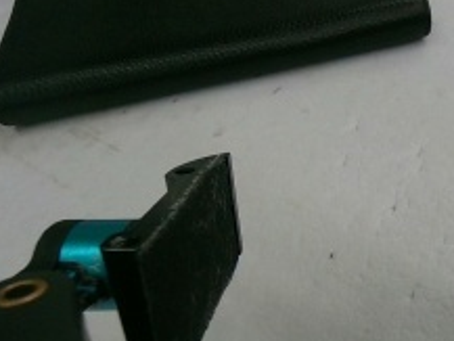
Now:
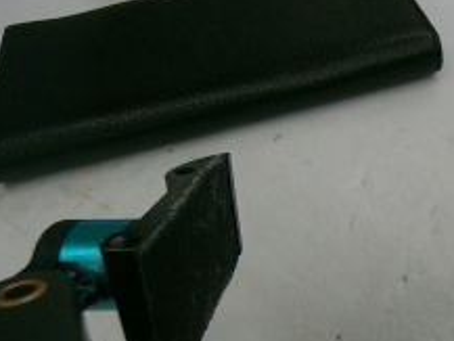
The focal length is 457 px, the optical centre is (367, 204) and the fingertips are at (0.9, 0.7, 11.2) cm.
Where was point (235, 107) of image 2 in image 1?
[238, 60]
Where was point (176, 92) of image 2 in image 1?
[183, 44]
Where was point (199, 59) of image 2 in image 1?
[205, 17]
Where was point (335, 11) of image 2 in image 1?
out of view
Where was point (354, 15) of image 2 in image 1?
out of view
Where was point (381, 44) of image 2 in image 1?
[375, 8]
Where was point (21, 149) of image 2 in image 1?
[35, 91]
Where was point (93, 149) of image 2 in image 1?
[102, 95]
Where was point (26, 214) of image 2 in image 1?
[36, 153]
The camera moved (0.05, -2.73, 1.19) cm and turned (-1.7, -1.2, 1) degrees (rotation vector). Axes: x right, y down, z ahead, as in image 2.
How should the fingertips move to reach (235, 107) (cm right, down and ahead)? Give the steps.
Match in image 1: (238, 60)
Lens distortion: small
Without the rotation = (238, 60) rotated by (1.7, 1.2, -1) degrees = (244, 48)
Disparity in y = 48 - 107 = -59 px
Pixels from centre = 48 - 204 = -156 px
Depth = (focal length × move down - pixels from centre × move ahead) / disparity = (457 × (-2.73) - (-156) × 1.19) / (-59) = (-1247.61 - (-185.64)) / (-59) = -1061.97 / (-59) = 18.0 cm
Right of the camera = (x - centre x) × depth / focal length = (235 - 367) × 18.0 / 457 = -5.2 cm
Down from the camera = (y - centre y) × depth / focal length = (107 - 204) × 18.0 / 457 = -3.8 cm
Offset = (right, down, depth) - fingertips = (-5.2, -3.8, 18.0) - (0.9, 0.7, 11.2) = (-6.1, -4.5, 6.8) cm
Would the fingertips close on that exact spot? no
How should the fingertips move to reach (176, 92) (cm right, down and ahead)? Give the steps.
Match in image 1: (183, 44)
Lens distortion: small
Without the rotation = (183, 44) rotated by (1.7, 1.2, -1) degrees = (189, 33)
Disparity in y = 33 - 92 = -59 px
Pixels from centre = 33 - 204 = -171 px
Depth = (focal length × move down - pixels from centre × move ahead) / disparity = (457 × (-2.73) - (-171) × 1.19) / (-59) = (-1247.61 - (-203.49)) / (-59) = -1044.12 / (-59) = 17.7 cm
Right of the camera = (x - centre x) × depth / focal length = (176 - 367) × 17.7 / 457 = -7.4 cm
Down from the camera = (y - centre y) × depth / focal length = (92 - 204) × 17.7 / 457 = -4.3 cm
Offset = (right, down, depth) - fingertips = (-7.4, -4.3, 17.7) - (0.9, 0.7, 11.2) = (-8.3, -5.0, 6.5) cm
Would the fingertips close on that exact spot? no
